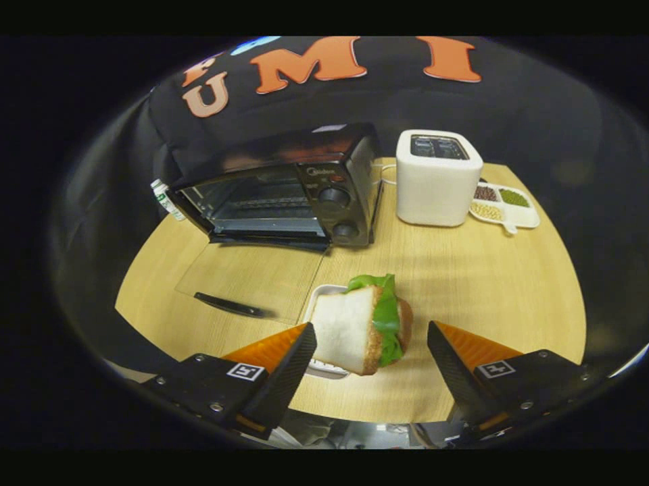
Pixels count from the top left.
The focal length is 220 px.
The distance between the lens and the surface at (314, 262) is 37.1 centimeters.
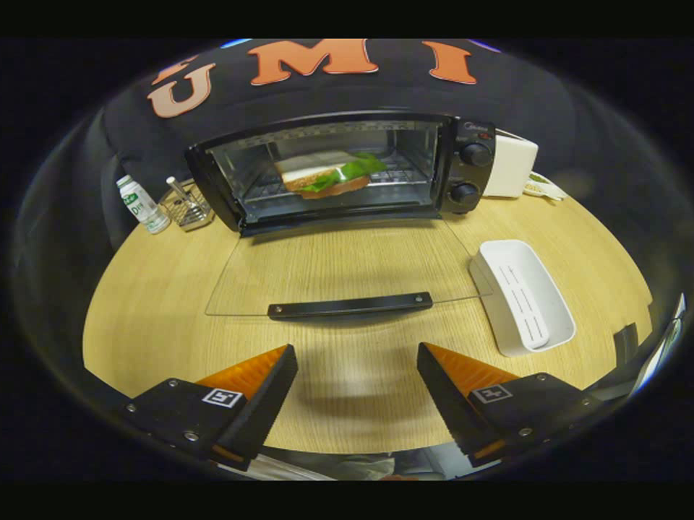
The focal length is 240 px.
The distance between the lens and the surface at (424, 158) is 28.8 centimeters.
